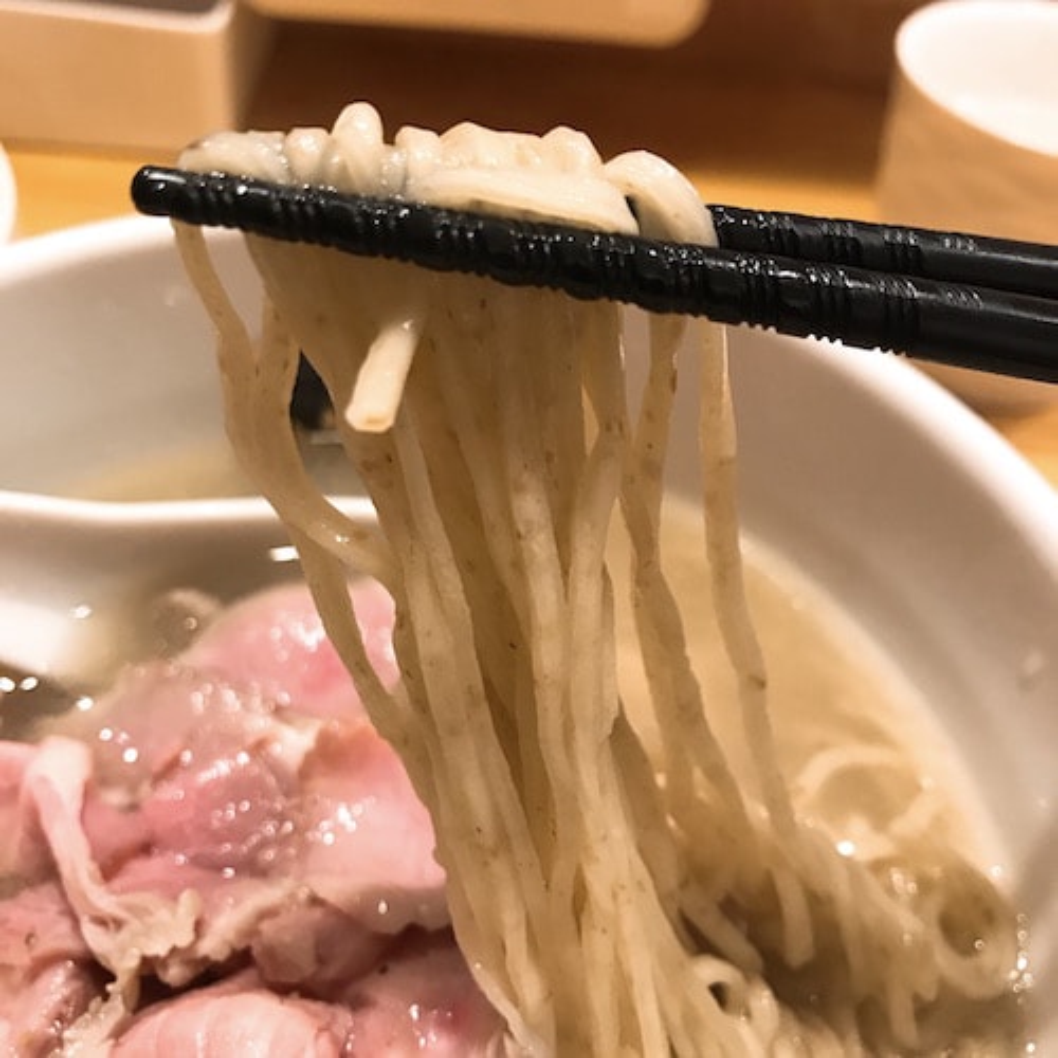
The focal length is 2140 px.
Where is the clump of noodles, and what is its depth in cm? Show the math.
Location: (534, 637)
Edge pixels: (314, 130), (796, 1052)
Span in pixels = √((796 - 314)² + (1052 - 130)²) = 1040 px
True span ≈ 12.5 cm
Depth = focal length × true span / span in pixels = 2140 × 12.5 / 1040 = 25.7 cm
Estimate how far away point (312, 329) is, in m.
0.238
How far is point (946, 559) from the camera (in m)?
0.311
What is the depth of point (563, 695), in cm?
25.1
